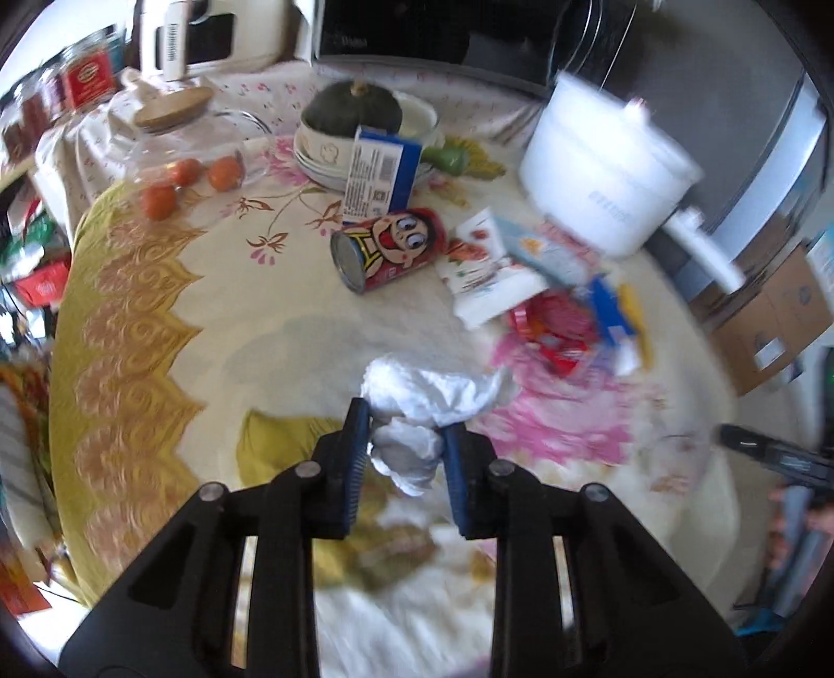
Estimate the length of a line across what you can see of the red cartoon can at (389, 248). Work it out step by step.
Real size ~ 4.8 cm
Edge pixels: (378, 217), (400, 275)
Apparent size = sqrt((400 - 378)**2 + (275 - 217)**2) = 62 px
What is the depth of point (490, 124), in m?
0.442
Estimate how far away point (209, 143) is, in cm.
21.7
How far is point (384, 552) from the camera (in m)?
0.161
